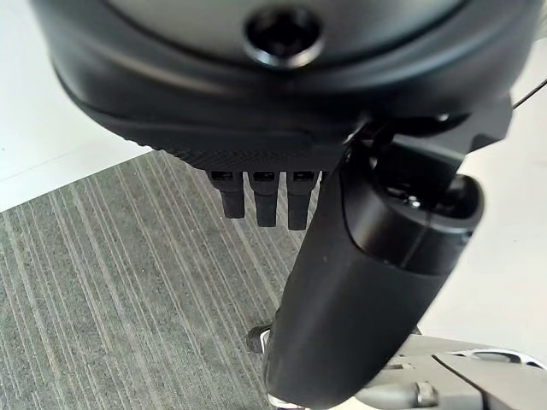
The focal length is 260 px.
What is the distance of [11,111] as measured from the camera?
16.72 inches

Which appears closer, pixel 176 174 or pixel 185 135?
pixel 185 135

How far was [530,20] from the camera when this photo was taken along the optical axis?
4.3 cm

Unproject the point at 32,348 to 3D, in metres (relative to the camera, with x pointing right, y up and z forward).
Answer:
(-0.517, -0.270, 0.518)

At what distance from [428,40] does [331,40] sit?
0.054 ft

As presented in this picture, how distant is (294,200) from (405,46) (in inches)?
3.70

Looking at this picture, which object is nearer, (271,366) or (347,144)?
(347,144)

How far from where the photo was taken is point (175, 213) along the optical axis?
0.615 metres

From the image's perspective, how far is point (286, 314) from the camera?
8.3cm

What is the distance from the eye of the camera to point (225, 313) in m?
0.579

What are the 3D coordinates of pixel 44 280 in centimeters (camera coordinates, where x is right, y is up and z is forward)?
(-52.0, -13.7, 55.1)

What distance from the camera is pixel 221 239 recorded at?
0.612 meters

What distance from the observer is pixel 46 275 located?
0.554 meters

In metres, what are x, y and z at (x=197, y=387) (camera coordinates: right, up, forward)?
(-0.187, -0.360, 0.546)

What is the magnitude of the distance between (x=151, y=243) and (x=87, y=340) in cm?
22.9

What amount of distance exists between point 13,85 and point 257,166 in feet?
1.811

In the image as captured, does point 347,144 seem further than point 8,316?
No

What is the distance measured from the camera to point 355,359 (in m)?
0.074

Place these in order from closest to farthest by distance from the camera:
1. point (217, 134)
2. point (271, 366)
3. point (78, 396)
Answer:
1. point (217, 134)
2. point (271, 366)
3. point (78, 396)

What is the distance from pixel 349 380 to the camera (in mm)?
79

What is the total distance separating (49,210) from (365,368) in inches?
30.03

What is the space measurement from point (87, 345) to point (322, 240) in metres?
0.679

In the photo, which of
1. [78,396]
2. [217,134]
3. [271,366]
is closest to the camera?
[217,134]
